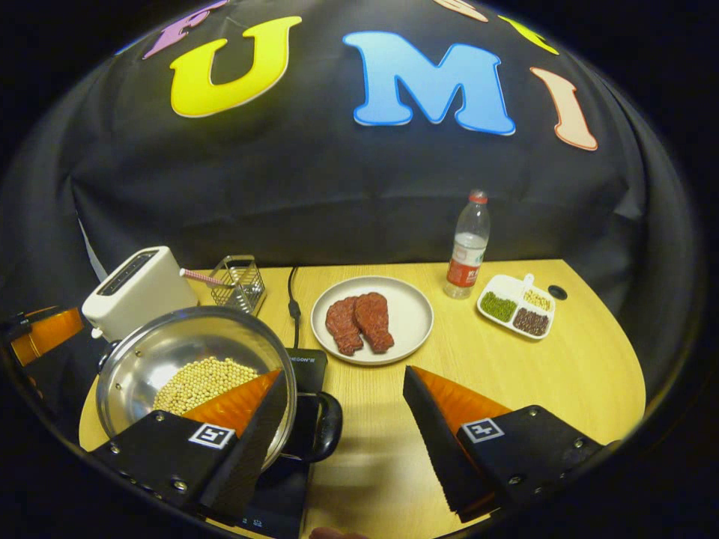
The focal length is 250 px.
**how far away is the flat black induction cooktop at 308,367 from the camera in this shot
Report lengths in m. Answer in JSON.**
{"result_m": 0.283}

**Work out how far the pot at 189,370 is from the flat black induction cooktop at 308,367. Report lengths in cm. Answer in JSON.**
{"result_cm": 16.5}

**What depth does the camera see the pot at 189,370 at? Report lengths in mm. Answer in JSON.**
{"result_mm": 228}

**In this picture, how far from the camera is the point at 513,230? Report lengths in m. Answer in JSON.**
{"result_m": 0.524}

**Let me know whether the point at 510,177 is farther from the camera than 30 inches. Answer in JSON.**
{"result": false}

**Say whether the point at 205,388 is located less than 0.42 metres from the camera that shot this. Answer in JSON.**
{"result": true}

